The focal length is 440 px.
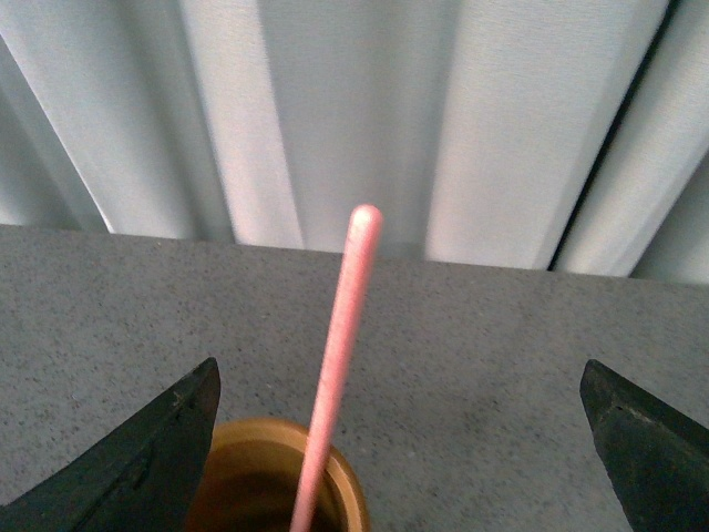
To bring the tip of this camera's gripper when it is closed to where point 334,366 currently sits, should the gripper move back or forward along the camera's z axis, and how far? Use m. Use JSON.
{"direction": "forward", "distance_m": 0.030}

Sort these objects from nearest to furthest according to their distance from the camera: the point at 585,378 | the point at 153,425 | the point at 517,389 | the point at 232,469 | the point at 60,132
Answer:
the point at 153,425 → the point at 585,378 → the point at 232,469 → the point at 517,389 → the point at 60,132

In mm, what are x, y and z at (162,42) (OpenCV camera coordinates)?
(-147, -175, 334)

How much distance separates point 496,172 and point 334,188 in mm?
131

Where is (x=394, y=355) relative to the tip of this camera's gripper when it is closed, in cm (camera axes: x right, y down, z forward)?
(2.3, 4.2, 23.9)

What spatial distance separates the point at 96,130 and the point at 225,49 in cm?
13.8

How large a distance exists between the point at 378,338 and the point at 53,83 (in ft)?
1.00

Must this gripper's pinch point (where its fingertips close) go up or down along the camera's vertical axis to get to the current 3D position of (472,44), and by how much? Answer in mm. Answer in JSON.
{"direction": "up", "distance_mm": 164}

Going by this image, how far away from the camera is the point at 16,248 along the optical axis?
0.43 metres

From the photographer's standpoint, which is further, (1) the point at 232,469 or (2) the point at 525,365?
(2) the point at 525,365

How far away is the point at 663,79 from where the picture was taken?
0.28 metres

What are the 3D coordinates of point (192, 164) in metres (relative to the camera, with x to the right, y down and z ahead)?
(-0.152, -0.100, 0.410)

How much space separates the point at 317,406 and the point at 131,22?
1.049ft

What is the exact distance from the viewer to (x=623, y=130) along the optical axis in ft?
1.06

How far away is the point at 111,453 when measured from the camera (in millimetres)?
70

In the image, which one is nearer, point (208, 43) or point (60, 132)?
point (208, 43)

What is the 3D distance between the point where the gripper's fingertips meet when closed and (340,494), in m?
0.07

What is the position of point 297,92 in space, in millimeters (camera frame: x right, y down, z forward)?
(-40, -124, 304)

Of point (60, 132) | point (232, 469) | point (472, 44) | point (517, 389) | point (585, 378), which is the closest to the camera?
point (585, 378)

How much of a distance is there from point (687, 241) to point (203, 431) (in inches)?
18.09

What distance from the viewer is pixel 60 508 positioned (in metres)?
0.06

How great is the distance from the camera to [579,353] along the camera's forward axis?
341 mm

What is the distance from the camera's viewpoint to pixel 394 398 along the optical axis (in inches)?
12.34

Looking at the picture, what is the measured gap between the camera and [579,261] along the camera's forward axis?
0.40 meters

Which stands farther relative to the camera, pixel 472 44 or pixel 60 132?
pixel 60 132

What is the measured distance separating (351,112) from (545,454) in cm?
27.1

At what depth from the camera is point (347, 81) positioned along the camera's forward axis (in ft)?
1.01
